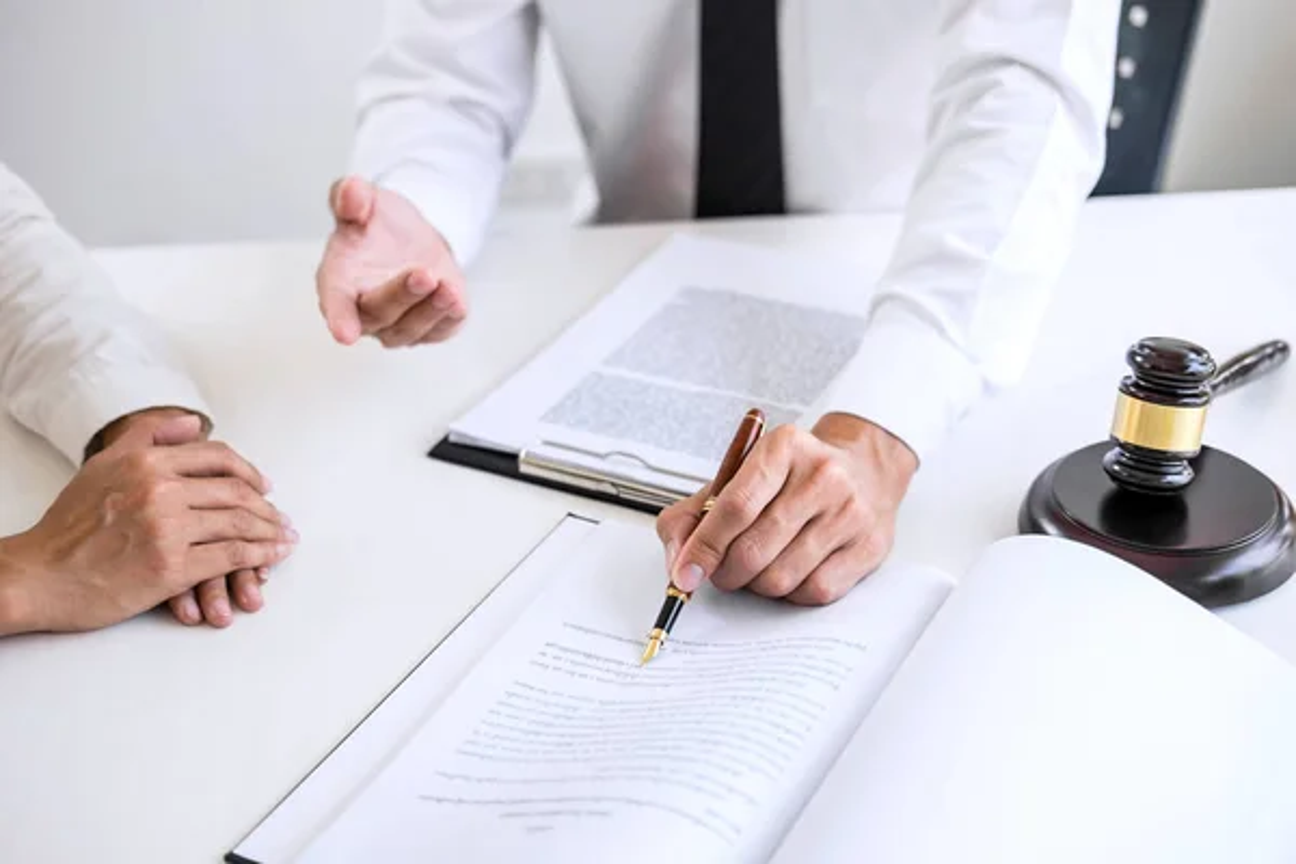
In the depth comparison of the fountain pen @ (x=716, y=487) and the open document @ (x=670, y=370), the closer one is the fountain pen.
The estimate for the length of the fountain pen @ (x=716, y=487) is 12.9cm.
